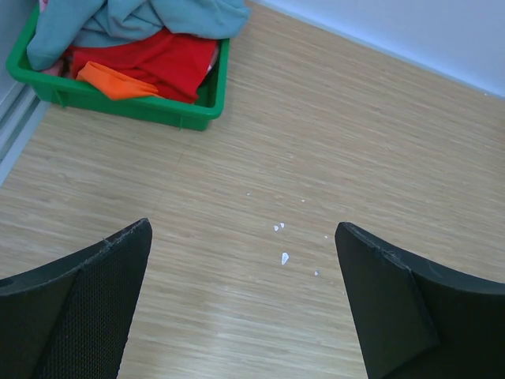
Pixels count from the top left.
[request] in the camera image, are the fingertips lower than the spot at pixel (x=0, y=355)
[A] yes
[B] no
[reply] B
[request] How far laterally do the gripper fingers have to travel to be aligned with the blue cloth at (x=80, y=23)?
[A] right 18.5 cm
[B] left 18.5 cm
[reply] B
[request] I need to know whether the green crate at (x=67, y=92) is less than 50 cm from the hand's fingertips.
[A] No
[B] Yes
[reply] B
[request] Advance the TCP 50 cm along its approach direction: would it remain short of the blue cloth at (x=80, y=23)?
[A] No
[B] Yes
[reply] A
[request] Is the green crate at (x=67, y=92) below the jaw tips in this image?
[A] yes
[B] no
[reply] B
